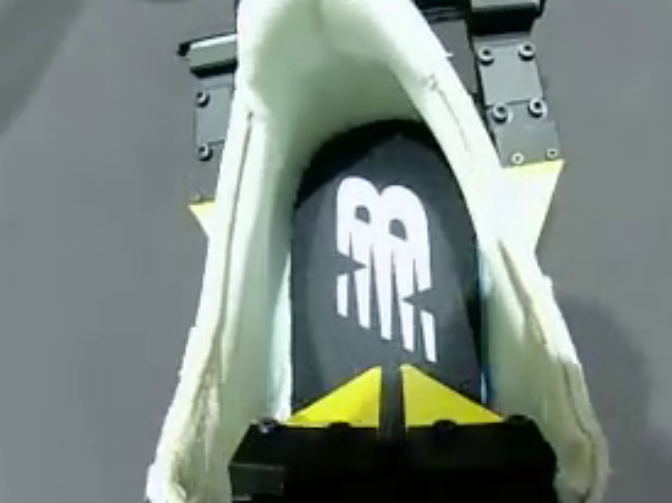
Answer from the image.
Q1. How much further away from here is the point at [595, 352] than the point at [504, 445], in inches? No need to be exact.
A1. The range offset of the point at [595, 352] beyond the point at [504, 445] is 3 in.

Q2. I want to know how far the point at [64, 94] is from the camera. (Unit: inches) No need to be exact.
A2. The depth of the point at [64, 94] is 11 in.

Q3. Which of the point at [455, 3] and the point at [91, 291] is at the greater distance from the camera?
A3. Between the point at [455, 3] and the point at [91, 291], the more distant from the lens is the point at [91, 291].

Q4. How much deeper does the point at [164, 396] sit in the image than the point at [282, 91], in inches? No need to be exact.
A4. The depth of the point at [164, 396] minus the depth of the point at [282, 91] comes out to 3 in.

Q5. How far is the point at [282, 91] to the point at [595, 352], in inches? No need to be exact.
A5. The real-world distance between the point at [282, 91] and the point at [595, 352] is approximately 6 in.

